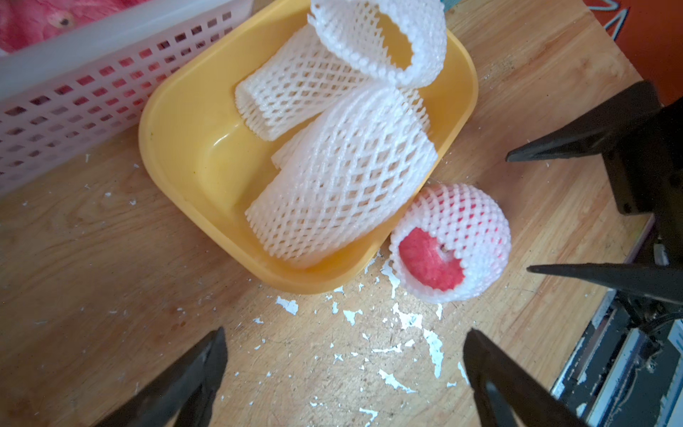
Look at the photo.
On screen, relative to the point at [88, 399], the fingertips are higher.
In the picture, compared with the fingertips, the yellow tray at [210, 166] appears higher.
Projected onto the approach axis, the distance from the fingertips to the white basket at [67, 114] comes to 8 cm.
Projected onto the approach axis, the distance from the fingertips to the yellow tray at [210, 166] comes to 13 cm.
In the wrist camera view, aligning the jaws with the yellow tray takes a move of 11 cm to the left and 3 cm up.
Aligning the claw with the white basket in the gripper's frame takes 16 cm to the left and 7 cm up.
